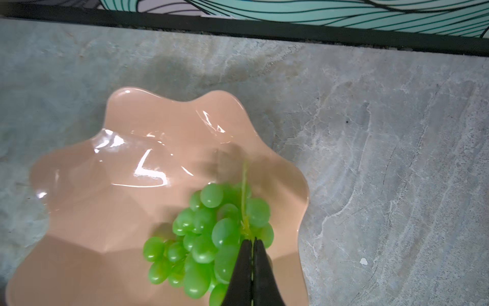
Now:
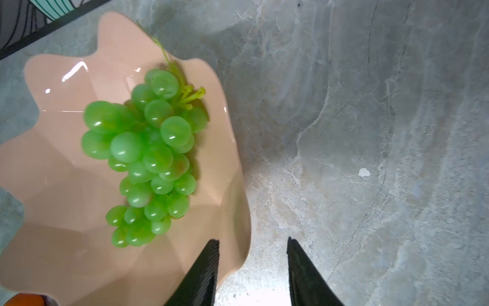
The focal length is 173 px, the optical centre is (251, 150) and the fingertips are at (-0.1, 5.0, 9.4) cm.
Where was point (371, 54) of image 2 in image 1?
[386, 179]
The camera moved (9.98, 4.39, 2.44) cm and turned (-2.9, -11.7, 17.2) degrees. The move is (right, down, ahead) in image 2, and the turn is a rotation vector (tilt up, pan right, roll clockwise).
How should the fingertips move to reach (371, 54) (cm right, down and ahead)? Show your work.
Same point in image 1: (386, 179)
Lens distortion: small
Without the rotation = (386, 179) rotated by (2.9, 11.7, -17.2) degrees = (456, 119)
Parallax in x = 456 − 371 = 85 px
Pixels from centre = 456 − 251 = 205 px
Depth = (focal length × move right − pixels from centre × move ahead) / parallax = (173 × 9.98 − 205 × 2.44) / 85 = (1726.54 − 500.2) / 85 = 1226.34 / 85 = 14.4 cm
Right of the camera ≈ 10.0 cm
Down from the camera ≈ -7.5 cm
From the fingertips = (right, down, depth) − fingertips = (10.0, -7.5, 14.4) − (-0.1, 5.0, 9.4) = (10.1, -12.5, 5.0) cm
Between the fingers? no
